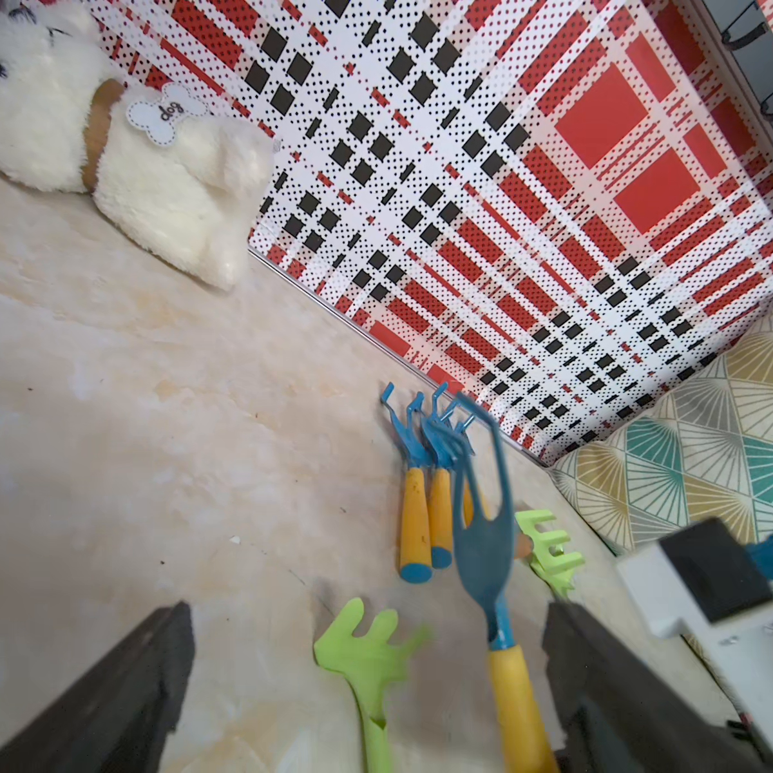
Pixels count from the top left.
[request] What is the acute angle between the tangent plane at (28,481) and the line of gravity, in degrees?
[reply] 90 deg
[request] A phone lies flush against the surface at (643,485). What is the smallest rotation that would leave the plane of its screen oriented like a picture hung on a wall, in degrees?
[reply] 3 deg
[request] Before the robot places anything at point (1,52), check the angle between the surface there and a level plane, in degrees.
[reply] 59 deg
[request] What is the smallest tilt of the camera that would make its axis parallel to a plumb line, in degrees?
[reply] 63 deg
